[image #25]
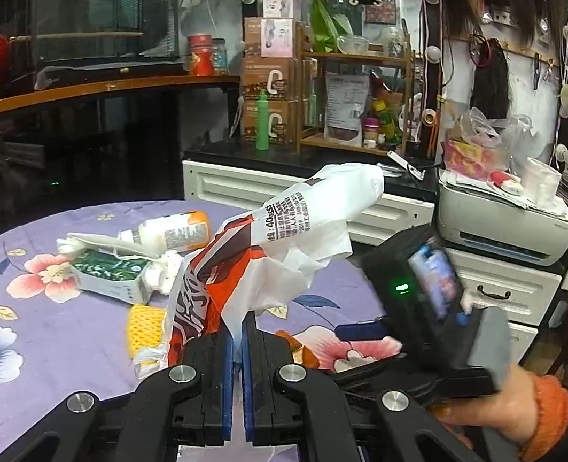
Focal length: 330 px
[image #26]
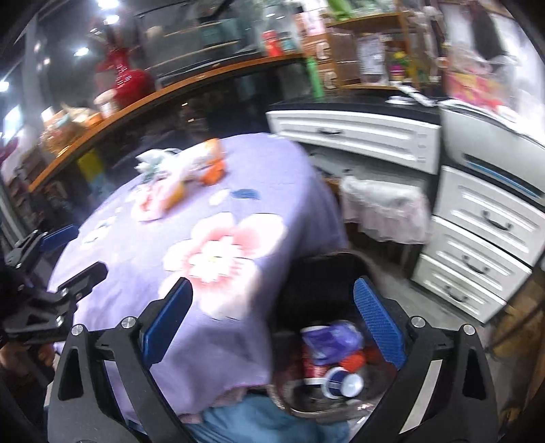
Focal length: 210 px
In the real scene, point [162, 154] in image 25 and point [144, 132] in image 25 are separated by 16.5 cm, point to point.
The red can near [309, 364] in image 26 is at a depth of 43.3 cm.
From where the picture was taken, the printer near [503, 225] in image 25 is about 67.7 cm away.
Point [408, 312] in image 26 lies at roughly 68.2 cm from the camera.
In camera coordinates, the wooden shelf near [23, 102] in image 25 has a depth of 49.4 cm.
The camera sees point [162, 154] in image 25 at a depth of 150.0 cm.
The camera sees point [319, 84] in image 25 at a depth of 109.9 cm.
